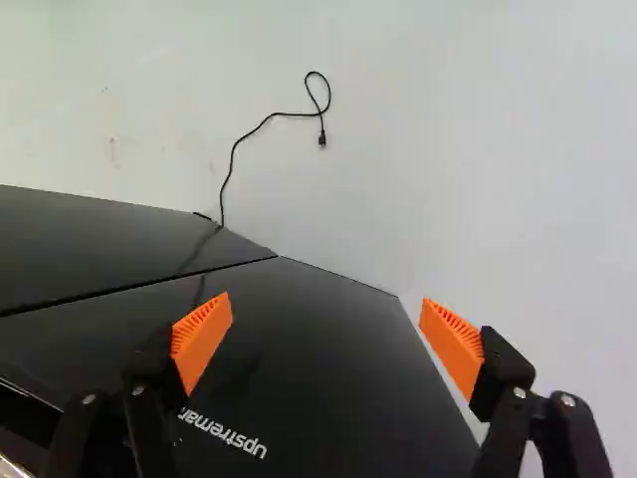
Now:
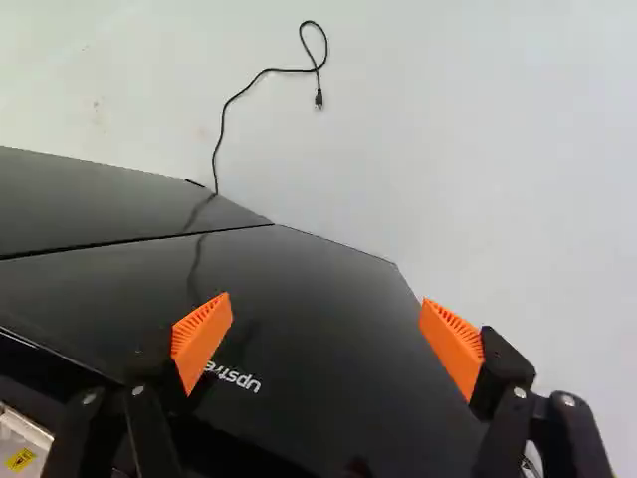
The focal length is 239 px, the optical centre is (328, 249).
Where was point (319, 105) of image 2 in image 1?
[323, 145]
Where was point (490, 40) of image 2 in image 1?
[481, 88]
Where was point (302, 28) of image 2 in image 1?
[307, 78]
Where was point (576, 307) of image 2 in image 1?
[584, 343]
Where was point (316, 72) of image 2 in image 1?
[319, 116]
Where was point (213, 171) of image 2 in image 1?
[220, 206]
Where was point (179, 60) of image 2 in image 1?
[193, 104]
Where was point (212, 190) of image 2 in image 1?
[218, 223]
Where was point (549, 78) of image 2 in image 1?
[540, 121]
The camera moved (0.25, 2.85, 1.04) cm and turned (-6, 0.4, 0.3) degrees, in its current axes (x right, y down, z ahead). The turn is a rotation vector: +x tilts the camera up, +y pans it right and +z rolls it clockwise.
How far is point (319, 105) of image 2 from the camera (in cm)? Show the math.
Same point in image 1: (323, 145)
Lens distortion: small
With the camera's turn undone = (323, 145) rotated by (6, -0.4, -0.3) degrees = (320, 114)
Parallax in y = 114 − 105 = 9 px, too small to triangulate
Depth ≈ 85.2 cm
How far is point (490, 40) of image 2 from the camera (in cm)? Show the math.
Same point in image 1: (481, 88)
Lens distortion: too large to triangulate
Depth ≈ 75.5 cm
